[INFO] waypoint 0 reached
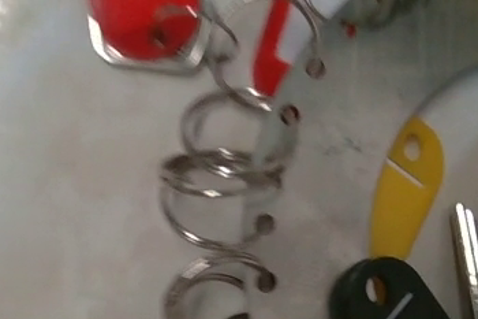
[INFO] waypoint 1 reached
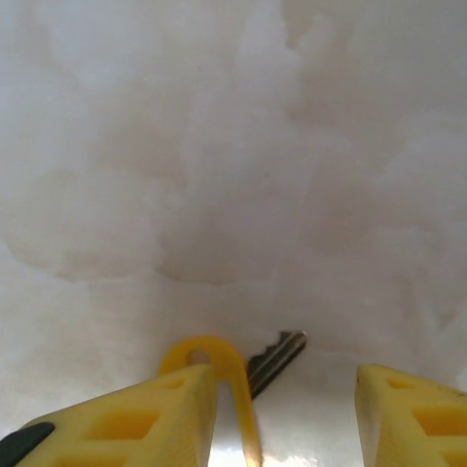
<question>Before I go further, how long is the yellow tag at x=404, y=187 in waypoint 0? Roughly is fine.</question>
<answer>Roughly 3 centimeters.</answer>
